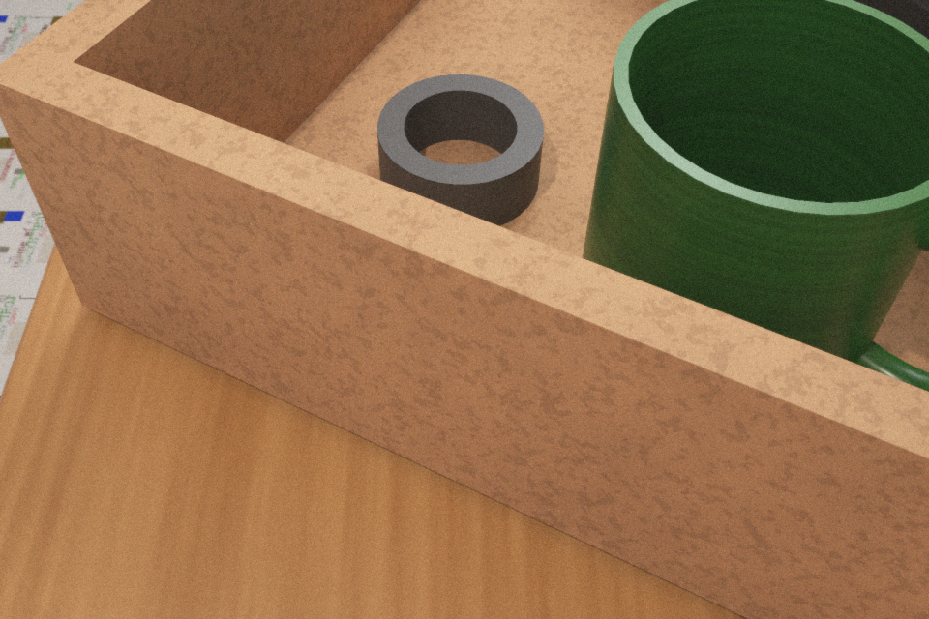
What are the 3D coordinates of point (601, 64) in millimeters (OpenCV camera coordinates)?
(45, -81, 333)

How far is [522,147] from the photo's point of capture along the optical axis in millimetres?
278

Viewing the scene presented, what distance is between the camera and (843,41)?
0.226 metres

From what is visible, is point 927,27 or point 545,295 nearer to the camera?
point 545,295

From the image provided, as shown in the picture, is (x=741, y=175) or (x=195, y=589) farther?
(x=741, y=175)

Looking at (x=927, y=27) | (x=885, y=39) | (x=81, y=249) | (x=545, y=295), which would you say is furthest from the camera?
(x=927, y=27)

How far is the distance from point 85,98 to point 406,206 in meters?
0.073

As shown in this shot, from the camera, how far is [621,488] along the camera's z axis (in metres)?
0.204

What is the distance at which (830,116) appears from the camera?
9.44 inches

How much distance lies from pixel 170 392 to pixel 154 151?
7.7 cm

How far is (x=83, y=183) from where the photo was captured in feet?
0.726

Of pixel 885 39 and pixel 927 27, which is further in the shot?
pixel 927 27

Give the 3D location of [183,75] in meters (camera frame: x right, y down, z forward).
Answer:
(-0.070, -0.058, 0.250)

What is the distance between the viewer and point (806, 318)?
0.664 ft

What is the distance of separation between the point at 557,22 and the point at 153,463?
0.667ft

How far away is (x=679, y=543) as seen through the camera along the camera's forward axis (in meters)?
0.208

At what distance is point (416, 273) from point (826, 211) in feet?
0.245

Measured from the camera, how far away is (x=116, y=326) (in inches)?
10.51

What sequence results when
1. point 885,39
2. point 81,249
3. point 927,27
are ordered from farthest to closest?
1. point 927,27
2. point 81,249
3. point 885,39

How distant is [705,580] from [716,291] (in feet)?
0.206

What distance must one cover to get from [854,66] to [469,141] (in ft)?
0.388

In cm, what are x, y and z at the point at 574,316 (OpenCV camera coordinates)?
(1.9, 0.1, 17.3)

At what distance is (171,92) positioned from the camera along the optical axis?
0.248 meters
